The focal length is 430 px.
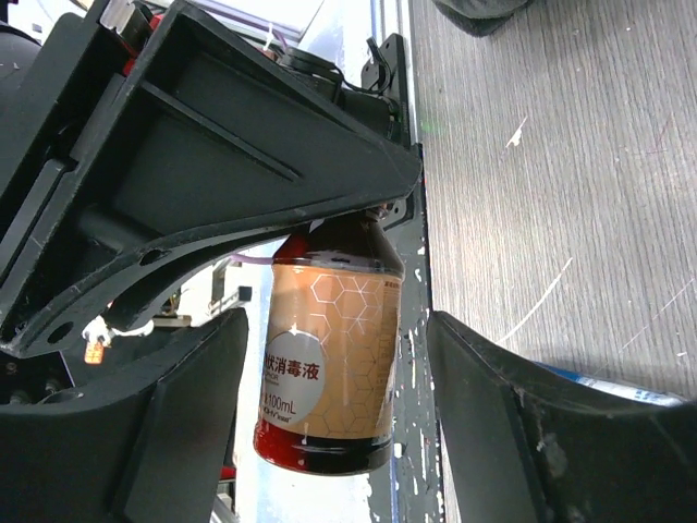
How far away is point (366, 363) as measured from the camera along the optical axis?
123 millimetres

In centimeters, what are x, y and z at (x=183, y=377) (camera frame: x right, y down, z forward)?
(-3.3, 2.3, 8.8)

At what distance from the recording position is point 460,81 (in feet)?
1.15

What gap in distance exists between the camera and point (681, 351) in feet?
0.65

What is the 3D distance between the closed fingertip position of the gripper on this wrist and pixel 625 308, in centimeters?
16.6

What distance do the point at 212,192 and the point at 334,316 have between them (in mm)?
49

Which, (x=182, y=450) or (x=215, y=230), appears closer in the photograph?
(x=182, y=450)

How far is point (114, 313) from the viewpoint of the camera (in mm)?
158

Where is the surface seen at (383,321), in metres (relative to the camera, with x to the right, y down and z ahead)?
(0.012, 0.016, 0.127)

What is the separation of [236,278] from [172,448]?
807 millimetres

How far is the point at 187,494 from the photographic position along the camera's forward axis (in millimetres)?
91

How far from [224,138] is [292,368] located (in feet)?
0.22

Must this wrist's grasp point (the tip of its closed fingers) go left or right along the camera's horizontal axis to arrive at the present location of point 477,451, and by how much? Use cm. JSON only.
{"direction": "right", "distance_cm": 3.2}

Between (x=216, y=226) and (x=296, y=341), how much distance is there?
3.9 centimetres

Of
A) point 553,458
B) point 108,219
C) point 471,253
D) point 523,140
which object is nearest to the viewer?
point 553,458

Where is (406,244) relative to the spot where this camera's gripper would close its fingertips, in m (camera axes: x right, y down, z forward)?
(0.061, -0.038, 0.245)

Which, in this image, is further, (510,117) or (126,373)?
(510,117)

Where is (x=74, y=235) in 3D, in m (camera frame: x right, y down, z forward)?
(-0.070, -0.008, 0.111)

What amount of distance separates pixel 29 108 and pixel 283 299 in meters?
0.08

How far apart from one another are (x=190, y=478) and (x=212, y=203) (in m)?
0.07

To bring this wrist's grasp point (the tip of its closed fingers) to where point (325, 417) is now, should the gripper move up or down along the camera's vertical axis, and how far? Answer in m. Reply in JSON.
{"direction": "down", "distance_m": 0.024}

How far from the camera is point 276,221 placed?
0.397 feet

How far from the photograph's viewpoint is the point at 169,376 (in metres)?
0.09

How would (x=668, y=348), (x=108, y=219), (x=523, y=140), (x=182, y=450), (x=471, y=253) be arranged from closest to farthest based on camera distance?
(x=182, y=450), (x=108, y=219), (x=668, y=348), (x=523, y=140), (x=471, y=253)

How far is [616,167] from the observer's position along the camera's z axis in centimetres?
23.2

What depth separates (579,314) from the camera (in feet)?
0.80

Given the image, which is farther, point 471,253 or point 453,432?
point 471,253
